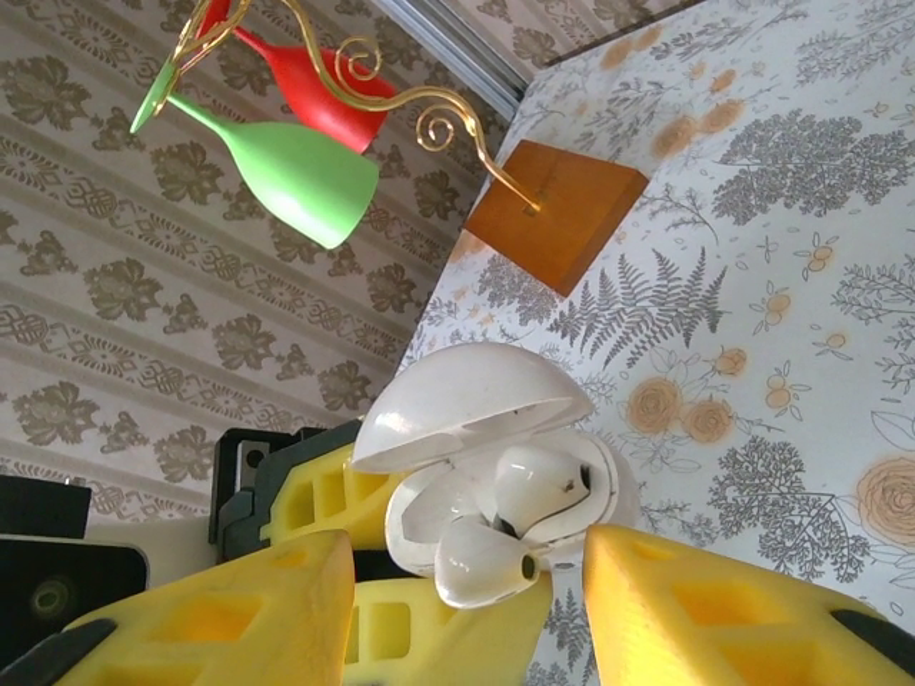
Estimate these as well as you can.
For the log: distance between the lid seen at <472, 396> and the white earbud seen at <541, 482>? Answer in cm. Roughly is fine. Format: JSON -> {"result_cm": 2}
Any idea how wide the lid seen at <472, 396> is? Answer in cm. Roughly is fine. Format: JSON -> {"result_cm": 2}
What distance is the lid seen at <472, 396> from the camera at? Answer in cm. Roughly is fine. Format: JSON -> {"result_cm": 9}
